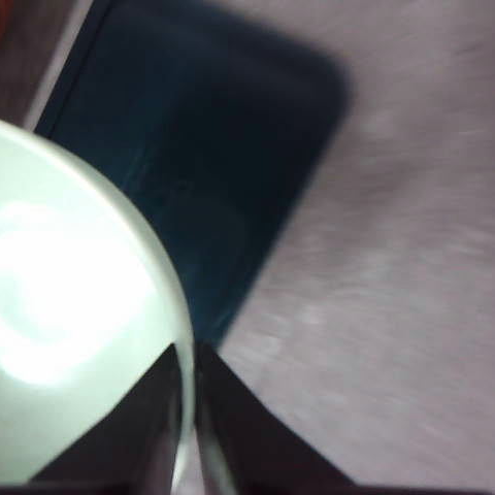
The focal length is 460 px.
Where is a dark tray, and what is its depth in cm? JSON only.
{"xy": [206, 113], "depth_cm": 26.8}
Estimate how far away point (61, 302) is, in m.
0.16
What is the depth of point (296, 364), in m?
0.27
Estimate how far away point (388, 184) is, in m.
0.26
